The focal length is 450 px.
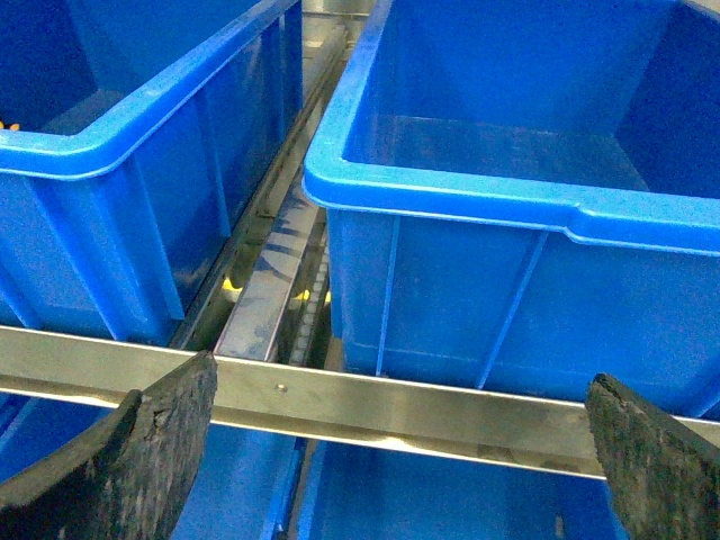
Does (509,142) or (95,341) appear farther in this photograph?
(509,142)

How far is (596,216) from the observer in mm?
172

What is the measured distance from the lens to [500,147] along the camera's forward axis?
1.885 ft

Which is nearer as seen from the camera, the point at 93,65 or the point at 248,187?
the point at 248,187

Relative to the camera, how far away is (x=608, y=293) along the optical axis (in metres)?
0.213

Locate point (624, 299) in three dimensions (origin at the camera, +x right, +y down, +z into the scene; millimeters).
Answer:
(129, 11, 215)

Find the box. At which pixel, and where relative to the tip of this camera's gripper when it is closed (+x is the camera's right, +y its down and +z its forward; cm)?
(473, 191), offset (3.7, -5.5, 7.8)

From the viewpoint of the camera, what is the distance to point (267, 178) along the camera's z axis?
0.477 metres

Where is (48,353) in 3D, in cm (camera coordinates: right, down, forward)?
(-20.2, 5.1, 29.1)

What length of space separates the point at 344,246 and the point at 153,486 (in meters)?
0.159

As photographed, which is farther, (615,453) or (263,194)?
(263,194)

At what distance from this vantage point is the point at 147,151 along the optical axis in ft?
0.816

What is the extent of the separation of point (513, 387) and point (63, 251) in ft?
0.918

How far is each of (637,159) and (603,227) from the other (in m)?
0.444

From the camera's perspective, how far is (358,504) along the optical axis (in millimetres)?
717

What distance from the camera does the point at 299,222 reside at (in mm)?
407

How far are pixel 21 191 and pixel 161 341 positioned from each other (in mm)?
130

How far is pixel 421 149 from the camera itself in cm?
56.8
